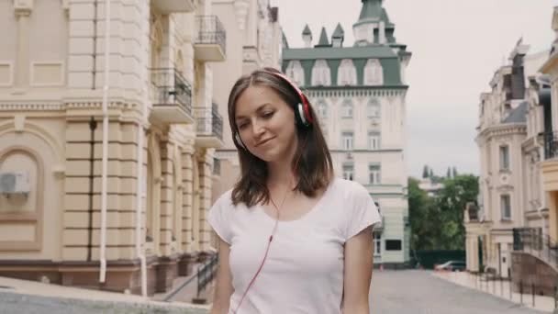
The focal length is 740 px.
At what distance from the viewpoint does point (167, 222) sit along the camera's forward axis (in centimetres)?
2000

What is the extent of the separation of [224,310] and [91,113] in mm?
14722

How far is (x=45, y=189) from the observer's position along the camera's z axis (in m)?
17.0

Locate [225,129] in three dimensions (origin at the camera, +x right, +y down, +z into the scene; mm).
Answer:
(-2534, -1278, 35094)

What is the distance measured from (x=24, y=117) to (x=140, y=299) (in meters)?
5.24

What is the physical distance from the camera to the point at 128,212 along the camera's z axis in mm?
16656

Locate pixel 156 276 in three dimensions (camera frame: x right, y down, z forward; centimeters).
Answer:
(-317, 310, 1925)

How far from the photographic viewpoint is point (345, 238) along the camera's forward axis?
2.33 m

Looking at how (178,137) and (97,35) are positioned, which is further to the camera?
(178,137)

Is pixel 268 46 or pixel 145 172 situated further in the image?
pixel 268 46

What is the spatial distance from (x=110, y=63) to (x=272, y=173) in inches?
580

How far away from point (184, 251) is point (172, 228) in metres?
1.33

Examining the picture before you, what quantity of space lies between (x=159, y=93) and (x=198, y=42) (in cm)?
558

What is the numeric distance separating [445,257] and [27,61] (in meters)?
56.1

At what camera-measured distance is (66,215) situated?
16578 millimetres

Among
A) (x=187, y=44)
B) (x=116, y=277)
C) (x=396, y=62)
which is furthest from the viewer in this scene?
(x=396, y=62)

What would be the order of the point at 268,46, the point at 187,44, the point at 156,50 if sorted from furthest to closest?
the point at 268,46
the point at 187,44
the point at 156,50

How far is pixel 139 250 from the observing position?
1700cm

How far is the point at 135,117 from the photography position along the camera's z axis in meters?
16.8

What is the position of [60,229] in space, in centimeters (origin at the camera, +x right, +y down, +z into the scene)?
(-494, 163, 1680)

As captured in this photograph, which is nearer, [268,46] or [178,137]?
[178,137]

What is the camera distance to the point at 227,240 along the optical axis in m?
2.52

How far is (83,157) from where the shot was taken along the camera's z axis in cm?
1664
